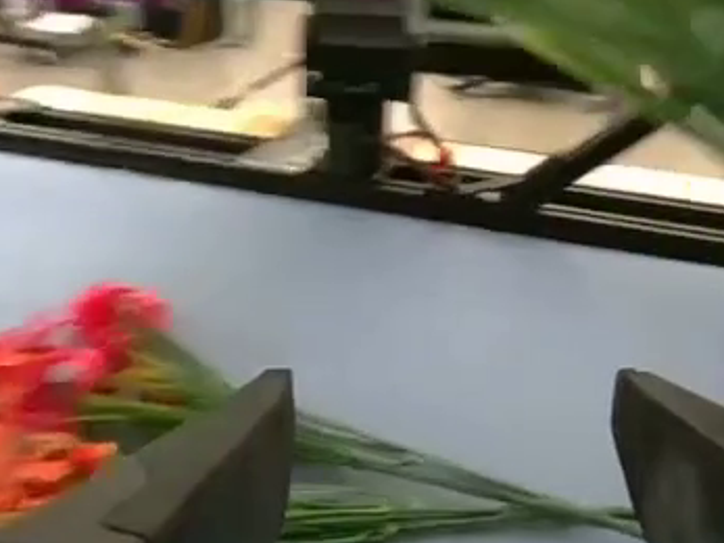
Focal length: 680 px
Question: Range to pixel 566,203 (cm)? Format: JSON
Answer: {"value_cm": 52.8}

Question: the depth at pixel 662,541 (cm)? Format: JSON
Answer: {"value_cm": 8.9}

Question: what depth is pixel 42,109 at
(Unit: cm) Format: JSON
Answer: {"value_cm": 66.2}

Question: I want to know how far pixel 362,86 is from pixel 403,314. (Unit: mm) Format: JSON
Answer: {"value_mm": 192}

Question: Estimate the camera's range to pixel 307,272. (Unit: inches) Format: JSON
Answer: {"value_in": 17.9}

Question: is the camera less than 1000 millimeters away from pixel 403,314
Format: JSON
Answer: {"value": true}

